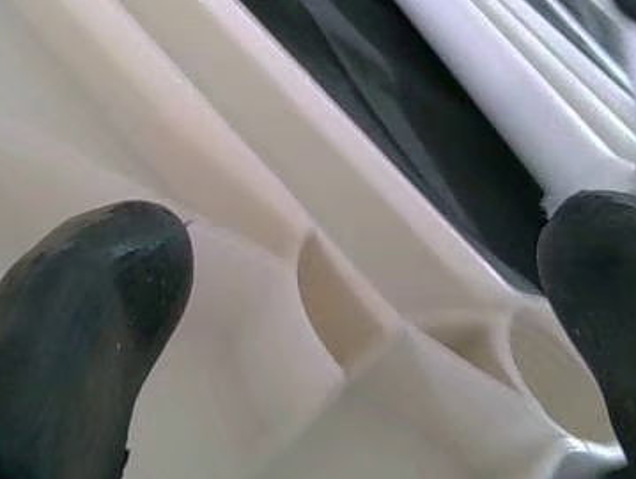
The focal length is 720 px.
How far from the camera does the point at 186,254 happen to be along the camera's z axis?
9.9cm

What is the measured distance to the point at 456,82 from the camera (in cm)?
45.0

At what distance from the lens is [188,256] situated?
101 millimetres

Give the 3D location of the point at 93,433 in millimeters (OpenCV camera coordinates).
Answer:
(-21, 18, 69)

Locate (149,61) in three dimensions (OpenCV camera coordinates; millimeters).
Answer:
(-58, -61, 244)

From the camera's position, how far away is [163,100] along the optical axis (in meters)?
0.239

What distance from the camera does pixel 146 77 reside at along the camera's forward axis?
0.792 ft

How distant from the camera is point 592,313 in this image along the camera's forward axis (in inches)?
3.51

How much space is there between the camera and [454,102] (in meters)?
0.429

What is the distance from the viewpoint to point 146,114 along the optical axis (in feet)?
0.770

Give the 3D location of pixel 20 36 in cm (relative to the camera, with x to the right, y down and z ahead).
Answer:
(-9.8, -6.7, 23.0)

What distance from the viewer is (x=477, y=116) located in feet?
1.415

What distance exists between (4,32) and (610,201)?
20.4 centimetres
